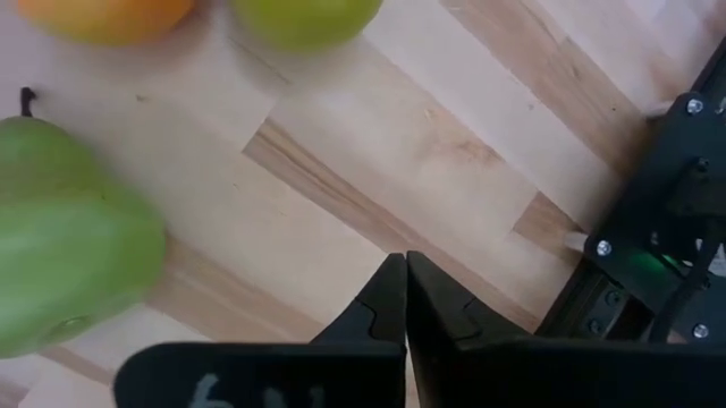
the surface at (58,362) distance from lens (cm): 18
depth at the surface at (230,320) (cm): 19
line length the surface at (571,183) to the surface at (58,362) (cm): 30
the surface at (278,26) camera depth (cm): 15
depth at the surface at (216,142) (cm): 18
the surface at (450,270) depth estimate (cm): 22
